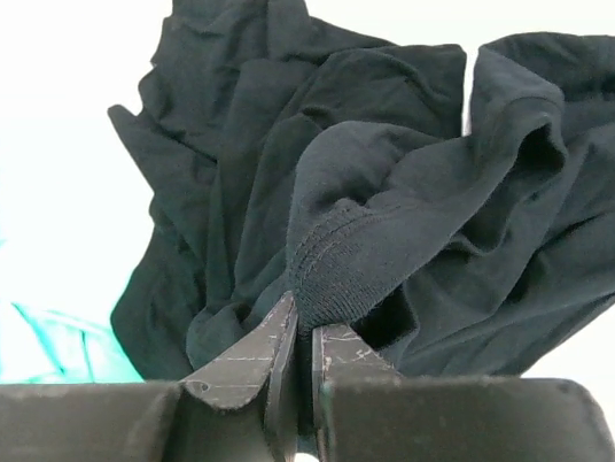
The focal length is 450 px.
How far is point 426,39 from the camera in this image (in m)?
0.310

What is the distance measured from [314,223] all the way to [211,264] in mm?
181

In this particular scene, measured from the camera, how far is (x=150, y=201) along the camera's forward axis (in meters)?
0.347

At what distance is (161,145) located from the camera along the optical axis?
1.055 feet

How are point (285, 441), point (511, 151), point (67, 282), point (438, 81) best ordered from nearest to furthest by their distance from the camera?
1. point (285, 441)
2. point (511, 151)
3. point (438, 81)
4. point (67, 282)

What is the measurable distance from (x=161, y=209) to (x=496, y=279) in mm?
228

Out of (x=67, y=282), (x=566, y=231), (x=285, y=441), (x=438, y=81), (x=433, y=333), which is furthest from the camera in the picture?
(x=67, y=282)

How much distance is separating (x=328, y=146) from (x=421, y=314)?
9.6 cm

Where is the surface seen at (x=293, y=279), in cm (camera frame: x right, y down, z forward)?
(-0.4, 1.4, 12.4)

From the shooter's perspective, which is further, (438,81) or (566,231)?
(438,81)

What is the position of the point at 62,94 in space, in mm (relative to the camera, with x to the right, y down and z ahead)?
(-195, -108, 367)

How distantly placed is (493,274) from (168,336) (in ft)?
0.707

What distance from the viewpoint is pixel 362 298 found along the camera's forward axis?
0.404 ft

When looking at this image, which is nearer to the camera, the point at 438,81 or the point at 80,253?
the point at 438,81

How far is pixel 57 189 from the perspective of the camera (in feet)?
1.171

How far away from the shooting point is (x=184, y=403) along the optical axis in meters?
0.039

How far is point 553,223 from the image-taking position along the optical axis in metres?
0.257

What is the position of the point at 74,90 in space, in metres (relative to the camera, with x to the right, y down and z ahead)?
(-0.185, -0.111, 0.365)

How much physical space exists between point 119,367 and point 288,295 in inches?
9.94

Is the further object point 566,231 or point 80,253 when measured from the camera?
point 80,253

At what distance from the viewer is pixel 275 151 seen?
27.9cm

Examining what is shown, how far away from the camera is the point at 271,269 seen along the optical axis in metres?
0.252

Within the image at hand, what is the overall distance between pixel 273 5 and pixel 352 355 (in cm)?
29.3
